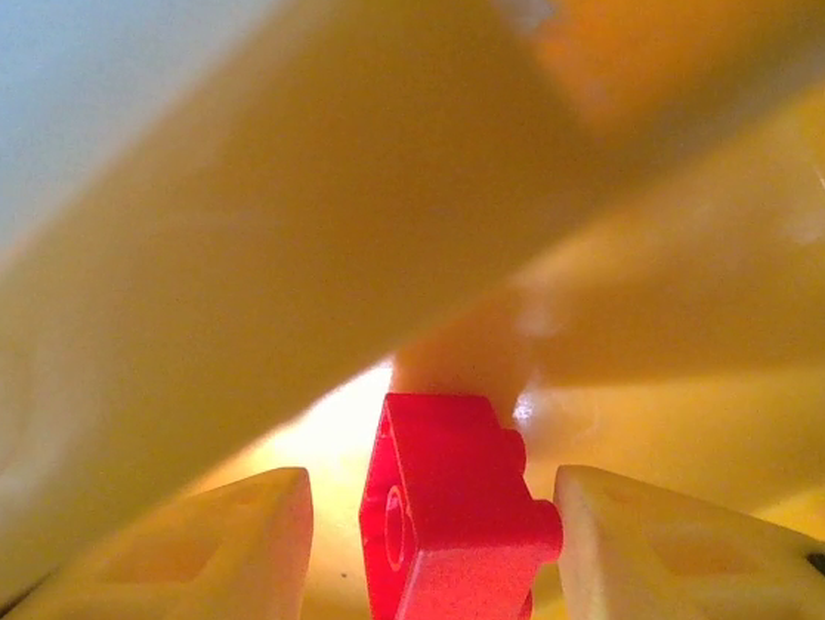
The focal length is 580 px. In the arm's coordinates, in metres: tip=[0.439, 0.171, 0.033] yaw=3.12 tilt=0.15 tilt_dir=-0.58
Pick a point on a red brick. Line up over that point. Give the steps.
Red brick: pixel (450, 505)
Going straight down, the gripper lands at: (432, 494)
Gap right in the image: about 0.003 m
Gap up in the image: about 0.004 m
Image right, in the arm's axes = (cos(yaw), sin(yaw)) = (cos(3.12), sin(3.12)) = (-1.000, 0.022)
Image up, in the arm's axes = (-sin(yaw), cos(yaw)) = (-0.022, -1.000)
Move = gap right * image right + gap up * image up = 0.003 * (-1.000, 0.022) + 0.004 * (-0.022, -1.000) = (-0.003, -0.004) m
Target = tip + move = (0.439, 0.171) + (-0.003, -0.004) = (0.436, 0.167) m
Distance to move = sqrt((-0.003)^2 + (-0.004)^2) = 0.005 m
Lined up to begin with (within 0.02 m)? 0.005 < 0.02, so yes
